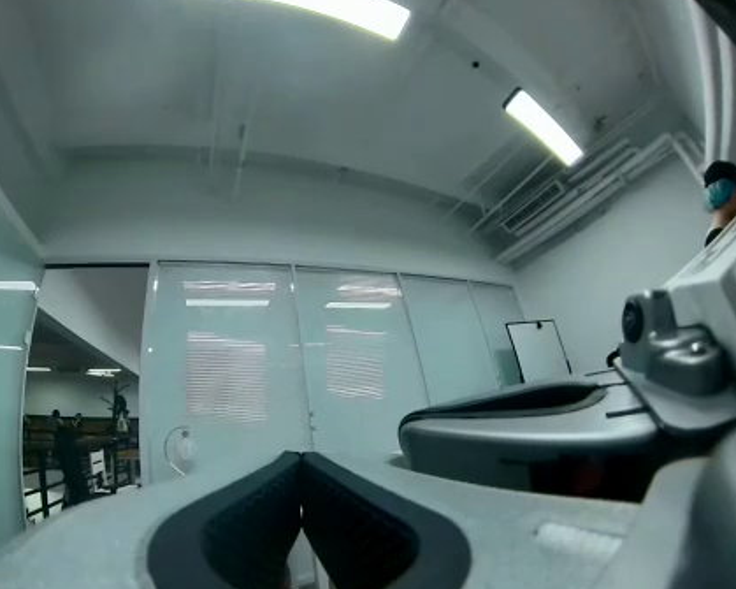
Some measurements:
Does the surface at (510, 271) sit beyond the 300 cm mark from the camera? Yes
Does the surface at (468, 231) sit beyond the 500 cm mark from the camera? No
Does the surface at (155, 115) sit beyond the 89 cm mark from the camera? Yes
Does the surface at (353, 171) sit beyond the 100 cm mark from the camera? Yes
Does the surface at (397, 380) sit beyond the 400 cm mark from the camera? No
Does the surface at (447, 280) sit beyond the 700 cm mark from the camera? No
